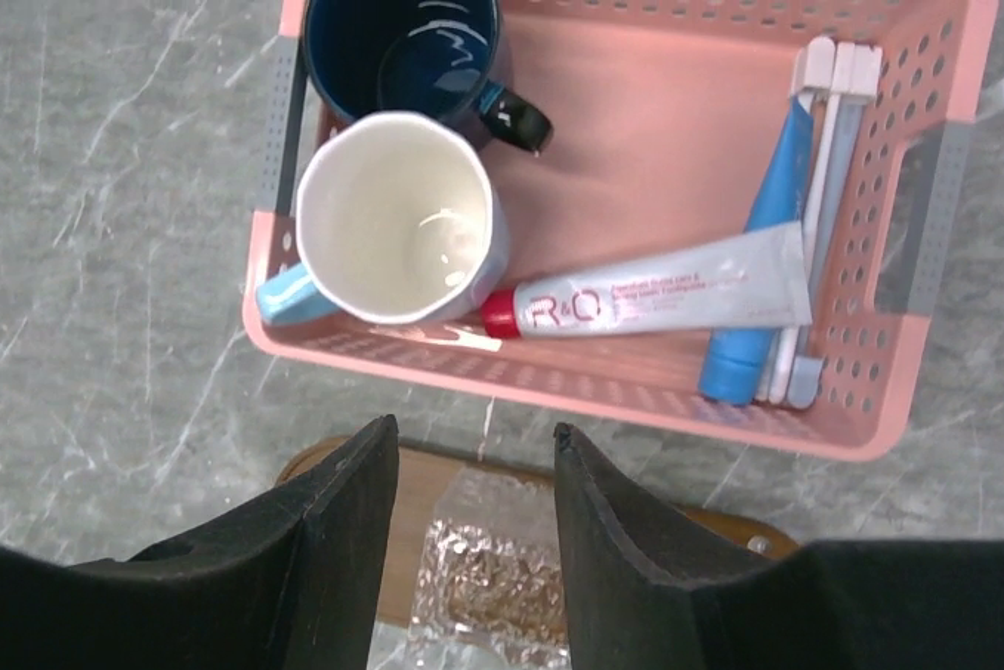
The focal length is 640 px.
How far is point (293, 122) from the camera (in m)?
0.297
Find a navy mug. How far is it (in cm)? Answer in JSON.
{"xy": [404, 55], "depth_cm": 35.6}
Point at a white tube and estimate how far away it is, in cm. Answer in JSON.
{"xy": [731, 281], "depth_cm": 30.7}
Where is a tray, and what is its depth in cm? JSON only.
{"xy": [652, 74], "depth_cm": 34.8}
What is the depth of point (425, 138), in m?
0.256
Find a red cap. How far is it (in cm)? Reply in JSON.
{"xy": [504, 324], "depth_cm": 34.1}
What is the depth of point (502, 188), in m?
0.361
